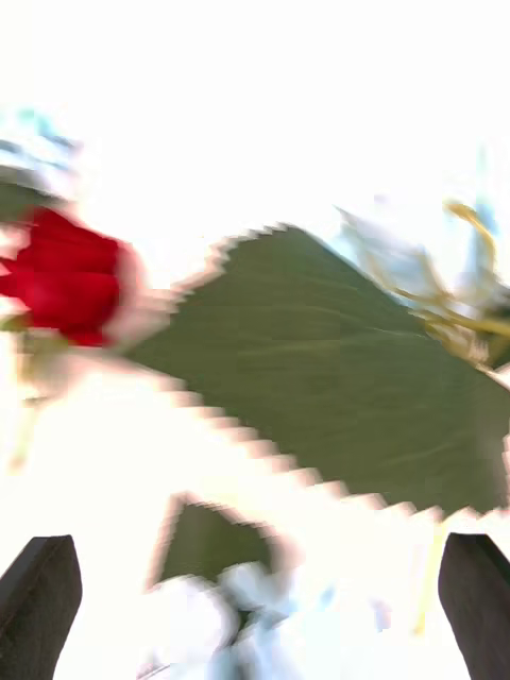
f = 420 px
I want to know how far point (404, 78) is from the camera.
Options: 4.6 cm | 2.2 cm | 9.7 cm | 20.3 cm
20.3 cm
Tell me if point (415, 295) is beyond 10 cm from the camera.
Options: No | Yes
Yes
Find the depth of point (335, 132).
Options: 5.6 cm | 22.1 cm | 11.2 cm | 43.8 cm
22.1 cm
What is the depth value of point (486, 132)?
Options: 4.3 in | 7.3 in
7.3 in
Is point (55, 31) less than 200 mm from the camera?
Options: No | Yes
No
